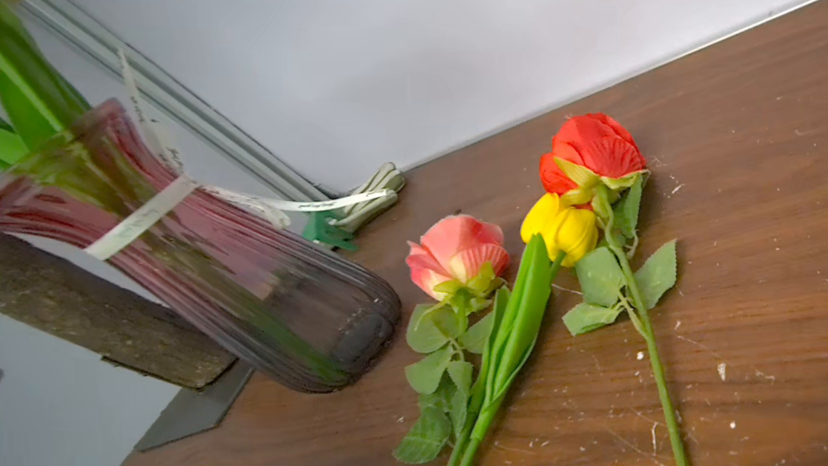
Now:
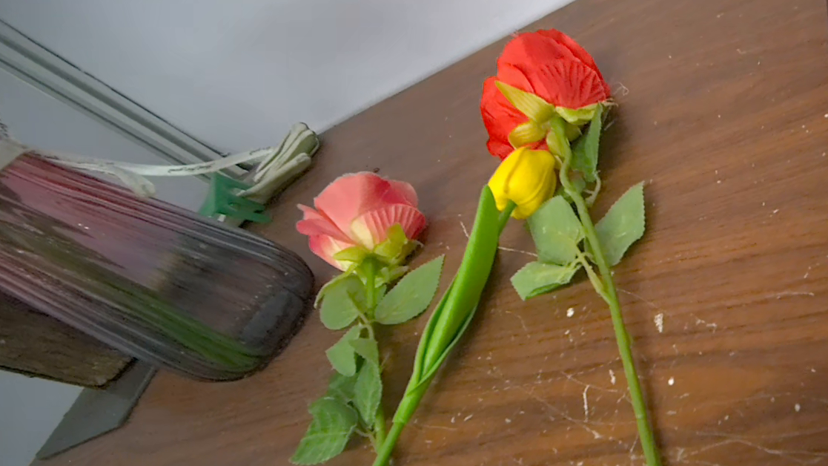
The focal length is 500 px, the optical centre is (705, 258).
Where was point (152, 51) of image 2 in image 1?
[274, 96]
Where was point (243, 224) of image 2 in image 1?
[335, 250]
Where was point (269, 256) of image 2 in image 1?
[364, 282]
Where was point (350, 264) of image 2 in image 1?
[445, 295]
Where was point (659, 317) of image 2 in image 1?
[722, 367]
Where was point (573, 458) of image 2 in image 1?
out of view
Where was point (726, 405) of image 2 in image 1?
[782, 450]
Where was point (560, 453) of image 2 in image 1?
out of view
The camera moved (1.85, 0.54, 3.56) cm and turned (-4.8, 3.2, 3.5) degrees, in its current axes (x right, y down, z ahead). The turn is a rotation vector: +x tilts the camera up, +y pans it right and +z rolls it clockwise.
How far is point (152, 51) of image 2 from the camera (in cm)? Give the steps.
Match in image 1: (274, 96)
Lens distortion: small, but non-square pixels can throw off triangulation
Depth ~ 58.4 cm
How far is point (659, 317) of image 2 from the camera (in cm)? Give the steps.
Match in image 1: (722, 367)
Lens distortion: small
Without the rotation = (722, 367) rotated by (4.8, -3.2, -3.5) degrees = (699, 323)
Parallax in x = 699 - 659 = 40 px
Pixels from centre = 699 - 705 = -6 px
Depth = (focal length * move right - pixels from centre * move ahead) / parallax = (500 * 1.85 - (-6) * 3.56) / 40 = (925 - (-21.36)) / 40 = 946.36 / 40 = 23.7 cm
